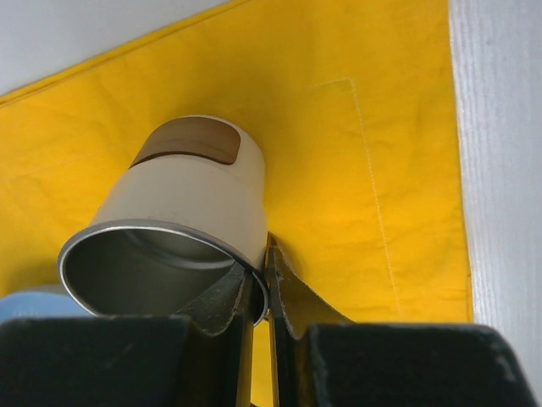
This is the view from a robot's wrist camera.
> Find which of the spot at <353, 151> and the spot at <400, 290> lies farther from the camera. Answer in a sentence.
The spot at <400, 290> sits farther back.
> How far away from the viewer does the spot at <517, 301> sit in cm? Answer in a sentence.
The camera is 20.3 centimeters from the spot at <517, 301>.
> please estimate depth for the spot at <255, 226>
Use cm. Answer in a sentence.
The camera is 12.8 centimeters from the spot at <255, 226>.
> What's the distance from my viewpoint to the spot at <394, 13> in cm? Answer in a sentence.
It's about 13.2 centimeters away.
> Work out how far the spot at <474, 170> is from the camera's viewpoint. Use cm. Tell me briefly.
Somewhere near 16.3 centimeters.
